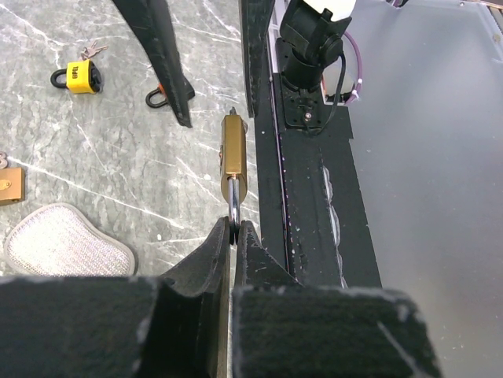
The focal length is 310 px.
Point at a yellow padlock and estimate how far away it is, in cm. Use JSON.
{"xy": [82, 74], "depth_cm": 45.3}
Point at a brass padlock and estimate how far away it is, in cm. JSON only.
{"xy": [14, 181], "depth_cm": 38.9}
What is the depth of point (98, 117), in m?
0.459
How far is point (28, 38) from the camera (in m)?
0.504
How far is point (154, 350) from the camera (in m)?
0.038
